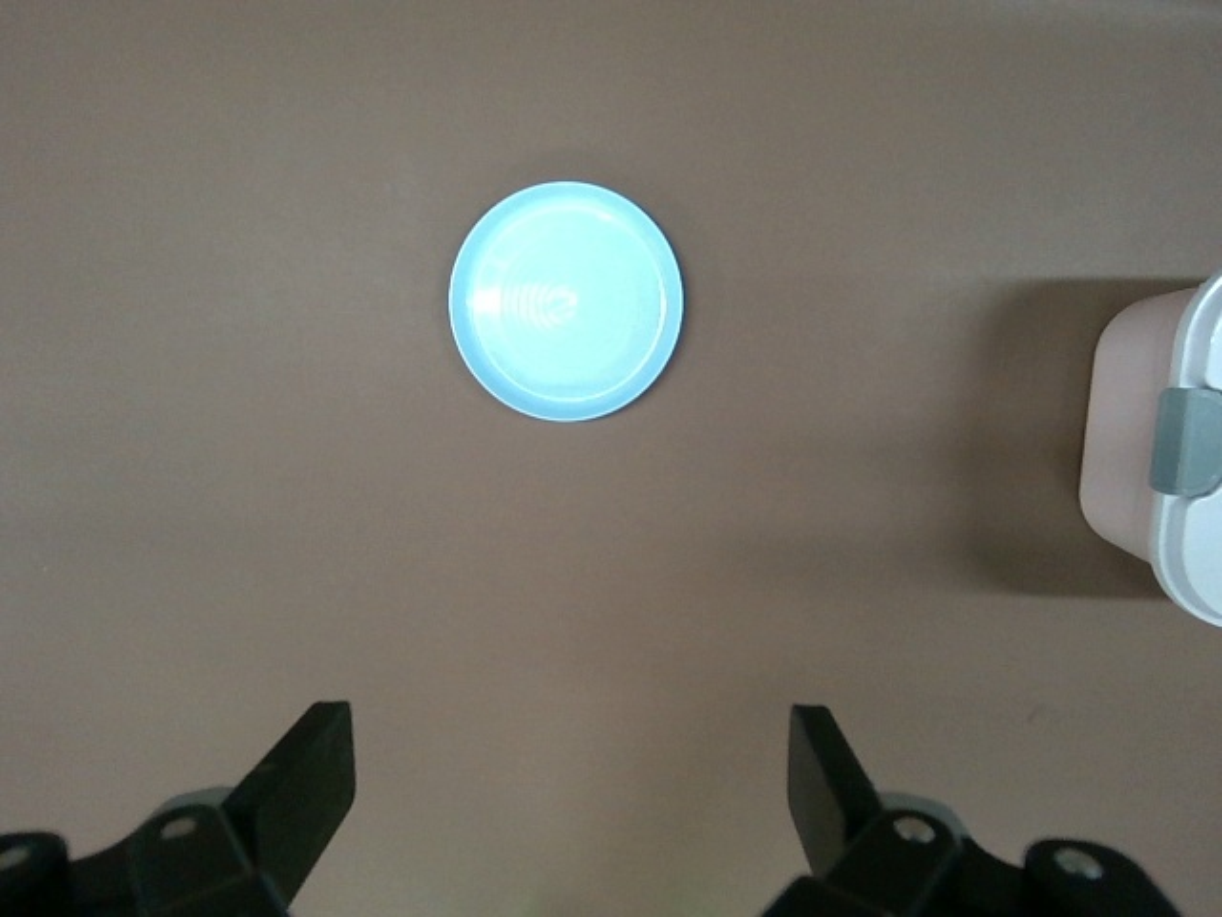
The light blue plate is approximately 7.3 inches in width.
